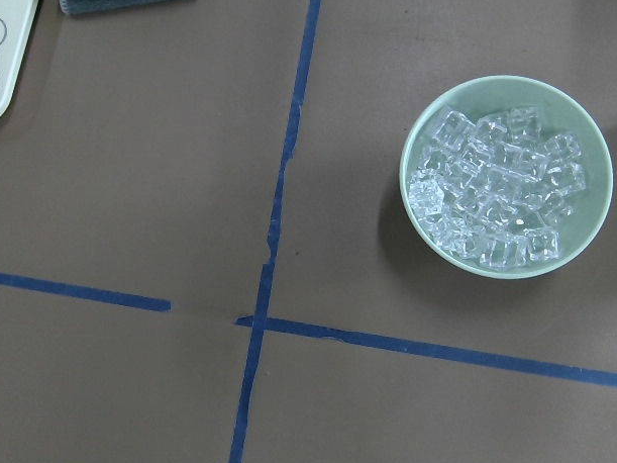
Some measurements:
[request] I'd like the distance from the camera to the bowl at pixel (410, 160). No need to be exact. Don't use digits.
[reply] Thirty-three centimetres.
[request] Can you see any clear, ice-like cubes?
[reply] Yes, there are clear, ice-like cubes in the bowl.
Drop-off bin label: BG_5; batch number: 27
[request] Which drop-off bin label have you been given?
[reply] The drop-off bin label is BG_5.
[request] Next: depth of the surface at (219, 325) minus depth of the surface at (608, 177). No need to be exact. Don't use digits.
[reply] Six centimetres.
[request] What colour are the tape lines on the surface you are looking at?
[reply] Dark blue.
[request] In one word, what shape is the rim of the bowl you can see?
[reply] Round
[request] Work out how far the surface at (591, 191) is from the camera's viewpoint. No need to be exact. Don't use digits.
[reply] Thirty-one centimetres.
[request] Give me the range from the camera to the surface at (450, 282). No need to be exact. Don't use digits.
[reply] Thirty-six centimetres.
